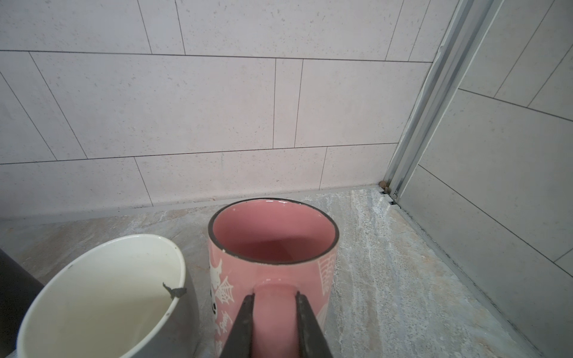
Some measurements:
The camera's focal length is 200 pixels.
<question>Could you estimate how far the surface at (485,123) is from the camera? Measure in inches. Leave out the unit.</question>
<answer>10.7</answer>
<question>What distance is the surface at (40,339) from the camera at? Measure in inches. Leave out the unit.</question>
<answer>4.1</answer>
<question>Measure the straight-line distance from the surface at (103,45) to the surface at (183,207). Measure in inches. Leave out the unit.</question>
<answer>8.3</answer>
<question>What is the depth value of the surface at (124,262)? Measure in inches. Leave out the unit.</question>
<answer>5.9</answer>
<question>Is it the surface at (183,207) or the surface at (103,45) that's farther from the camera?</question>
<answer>surface at (183,207)</answer>
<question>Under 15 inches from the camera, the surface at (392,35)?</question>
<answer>yep</answer>
